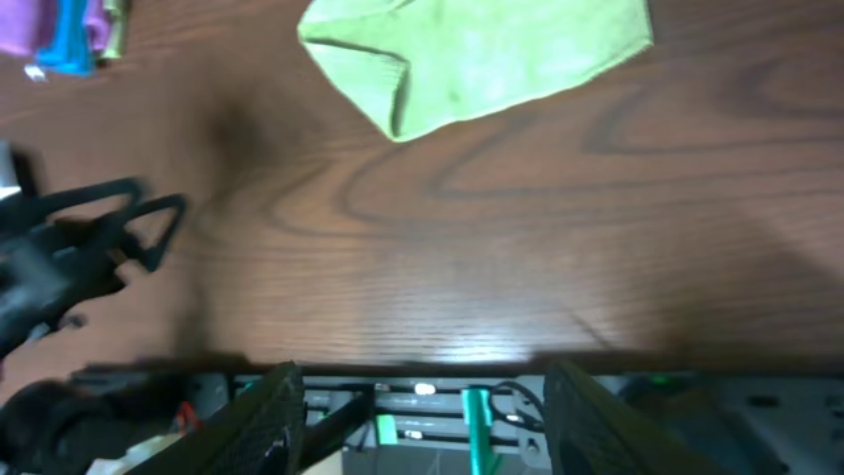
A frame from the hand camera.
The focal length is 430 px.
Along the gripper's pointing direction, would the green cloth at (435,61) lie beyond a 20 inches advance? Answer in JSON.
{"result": false}

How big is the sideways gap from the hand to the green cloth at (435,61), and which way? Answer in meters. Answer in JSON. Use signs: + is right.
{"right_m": 0.013}

